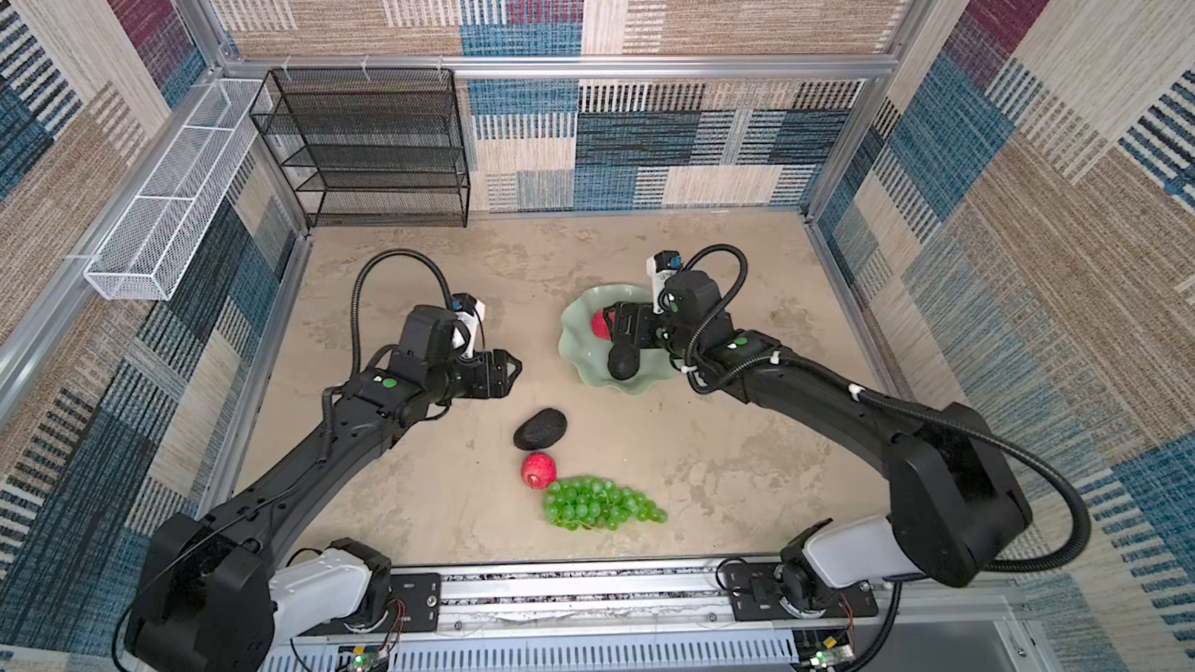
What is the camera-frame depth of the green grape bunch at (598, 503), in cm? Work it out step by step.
Physical span ≈ 17.0 cm
Edge pixels: (543, 503), (653, 503)
Apparent span = 653 − 543 = 110 px
Focal length ≈ 530 px
Depth = focal length × physical span ÷ apparent span = 530 × 17.0 ÷ 110 = 81.9 cm
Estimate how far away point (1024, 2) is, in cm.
71.6
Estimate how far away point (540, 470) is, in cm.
81.6
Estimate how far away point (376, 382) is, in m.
0.600
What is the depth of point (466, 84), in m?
1.017
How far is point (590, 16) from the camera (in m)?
0.915
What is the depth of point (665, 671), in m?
0.707
